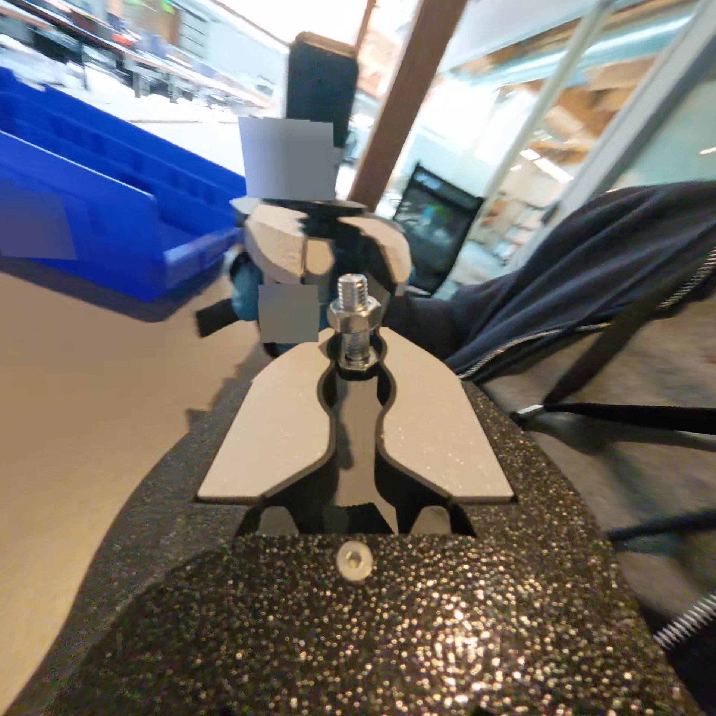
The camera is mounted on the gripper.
camera to the bolt at x=351, y=304 distance pls
~9.9 centimeters
What's the z-distance of the speckled black housing at x=387, y=619 from the camera?
~4.3 centimeters
How far are the bolt at x=351, y=304 and the speckled black housing at x=387, y=619 from each other?
~7.9 centimeters
Let me know how far beyond the surface at x=563, y=319 the surface at x=571, y=194 sits along the viewing direction.
~165.9 centimeters
Give me the depth of the surface at x=488, y=116.
~307.1 centimeters
